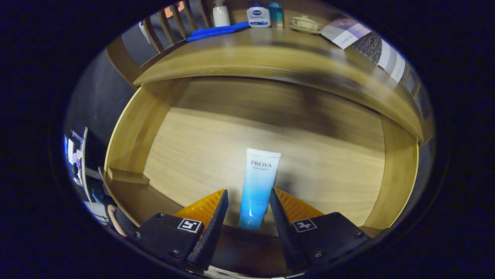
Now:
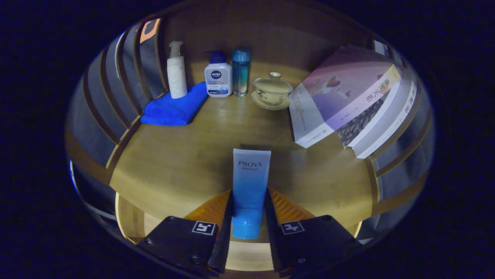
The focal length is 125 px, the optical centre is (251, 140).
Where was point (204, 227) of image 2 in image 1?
on the gripper
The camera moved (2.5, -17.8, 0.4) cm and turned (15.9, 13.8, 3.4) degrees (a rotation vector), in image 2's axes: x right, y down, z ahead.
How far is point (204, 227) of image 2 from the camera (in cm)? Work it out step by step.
In image 1: it moves with the camera, so can't triangulate
Depth by eye ≈ 5.8 cm
